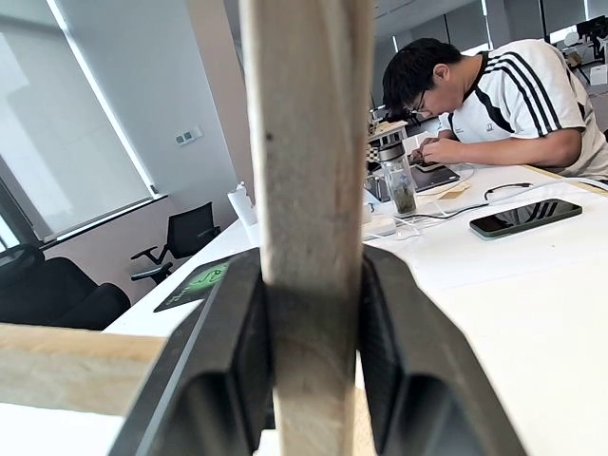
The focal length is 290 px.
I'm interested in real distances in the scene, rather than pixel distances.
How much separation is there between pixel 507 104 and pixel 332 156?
1025 mm

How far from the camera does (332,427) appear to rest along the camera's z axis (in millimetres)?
84

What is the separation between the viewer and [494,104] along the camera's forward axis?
0.875 m

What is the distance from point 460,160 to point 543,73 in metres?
0.289

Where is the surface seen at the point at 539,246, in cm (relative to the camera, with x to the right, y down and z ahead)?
(35.2, 0.7, 44.5)

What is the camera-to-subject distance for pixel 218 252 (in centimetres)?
112.2

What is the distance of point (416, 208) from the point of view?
774 mm

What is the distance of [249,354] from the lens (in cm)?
6.0

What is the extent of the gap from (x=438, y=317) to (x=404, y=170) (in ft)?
2.387

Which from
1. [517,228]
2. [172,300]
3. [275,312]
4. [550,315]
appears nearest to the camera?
[275,312]

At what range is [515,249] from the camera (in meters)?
0.462

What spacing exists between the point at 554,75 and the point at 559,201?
44.2 centimetres

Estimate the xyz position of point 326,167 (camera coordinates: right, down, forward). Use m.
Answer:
(0.004, -0.016, 0.064)

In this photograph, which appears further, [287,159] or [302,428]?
[302,428]

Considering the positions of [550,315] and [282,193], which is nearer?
[282,193]

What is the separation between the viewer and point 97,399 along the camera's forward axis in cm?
9.8

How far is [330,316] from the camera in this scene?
0.072 m

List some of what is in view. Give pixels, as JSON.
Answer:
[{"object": "clear jar", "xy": [400, 185]}]
